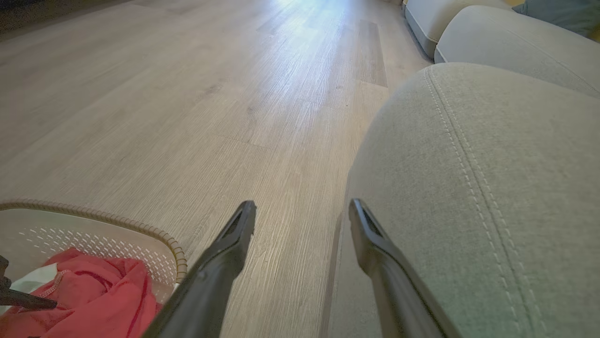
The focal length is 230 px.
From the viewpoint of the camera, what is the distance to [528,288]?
0.09m

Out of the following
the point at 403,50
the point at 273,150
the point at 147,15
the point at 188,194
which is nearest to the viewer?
the point at 188,194

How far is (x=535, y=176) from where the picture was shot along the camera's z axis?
0.13 m

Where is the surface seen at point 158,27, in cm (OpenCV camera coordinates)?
(-69.4, -69.8, 112.7)

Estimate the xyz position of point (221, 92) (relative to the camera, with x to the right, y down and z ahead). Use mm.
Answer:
(-267, -263, 803)

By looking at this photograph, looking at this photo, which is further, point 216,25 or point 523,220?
point 216,25

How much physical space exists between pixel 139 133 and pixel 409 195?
2.186 feet

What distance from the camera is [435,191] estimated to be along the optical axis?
6.25 inches

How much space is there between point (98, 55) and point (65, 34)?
291mm

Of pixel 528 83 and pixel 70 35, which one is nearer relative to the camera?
pixel 528 83

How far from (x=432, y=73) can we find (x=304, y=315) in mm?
394

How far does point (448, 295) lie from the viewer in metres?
0.12

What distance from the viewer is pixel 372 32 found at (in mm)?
1674

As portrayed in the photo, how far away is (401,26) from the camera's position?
6.500 ft

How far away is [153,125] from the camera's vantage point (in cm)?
63.5

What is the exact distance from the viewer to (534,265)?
99 mm

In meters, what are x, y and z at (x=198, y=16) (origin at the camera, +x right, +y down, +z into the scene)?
(-0.584, -0.885, 1.330)

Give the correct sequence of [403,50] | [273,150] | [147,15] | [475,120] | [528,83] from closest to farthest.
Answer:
[475,120]
[528,83]
[273,150]
[147,15]
[403,50]

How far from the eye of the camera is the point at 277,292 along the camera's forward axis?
39.2 centimetres

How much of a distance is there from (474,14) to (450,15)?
1.120ft

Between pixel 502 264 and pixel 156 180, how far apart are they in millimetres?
577

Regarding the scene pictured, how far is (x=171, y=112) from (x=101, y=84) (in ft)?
0.93

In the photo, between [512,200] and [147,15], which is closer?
[512,200]
